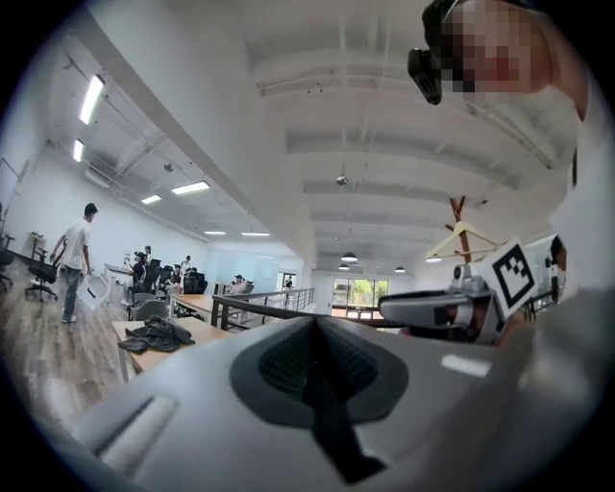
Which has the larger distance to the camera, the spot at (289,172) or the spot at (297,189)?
Between the spot at (289,172) and the spot at (297,189), the one lying at greater depth is the spot at (297,189).
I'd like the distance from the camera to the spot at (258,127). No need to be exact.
In this image, the depth of the spot at (258,127) is roughly 150 cm.
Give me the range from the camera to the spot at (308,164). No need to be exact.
From the viewpoint of this photo, the spot at (308,164) is 305 cm away.
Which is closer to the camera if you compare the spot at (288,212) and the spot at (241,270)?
Of the spot at (288,212) and the spot at (241,270), the shallower in depth is the spot at (288,212).
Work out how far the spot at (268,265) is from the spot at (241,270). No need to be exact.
The distance separating the spot at (268,265) and the spot at (241,270) is roughly 120 cm.
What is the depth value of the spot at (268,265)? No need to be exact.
The scene depth at the spot at (268,265) is 561 cm.
